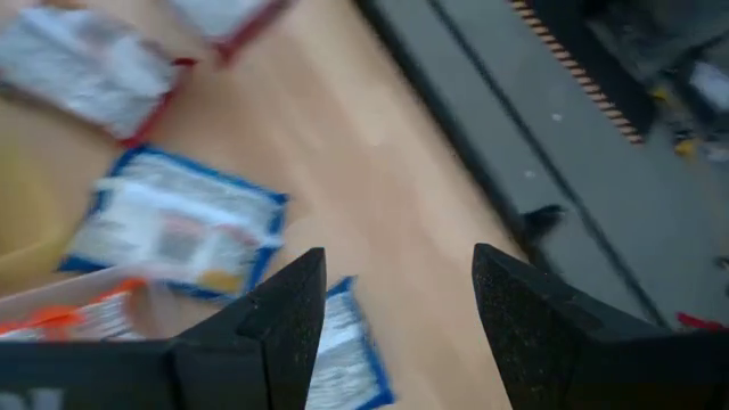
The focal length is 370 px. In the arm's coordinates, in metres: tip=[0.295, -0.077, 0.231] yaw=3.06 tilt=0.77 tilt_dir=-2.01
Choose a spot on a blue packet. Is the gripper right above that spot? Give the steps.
Blue packet: at (350, 383)
Spot straight below the gripper: (286, 315)
Offset right in the picture: about 0.052 m
Offset up in the picture: about -0.054 m
Picture right, in the arm's axes = (cos(yaw), sin(yaw)) = (cos(3.06), sin(3.06)) = (-0.997, 0.082)
Picture up, in the arm's axes = (-sin(yaw), cos(yaw)) = (-0.082, -0.997)
Move = offset right * picture right + offset up * picture up = 0.052 * (-0.997, 0.082) + (-0.054) * (-0.082, -0.997) = (-0.047, 0.058) m
Target = tip + move = (0.295, -0.077) + (-0.047, 0.058) = (0.248, -0.019) m
Length of the move = sqrt((-0.047)^2 + 0.058^2) = 0.075 m
Lined up (within 0.02 m)? 0.075 >= 0.02, so no
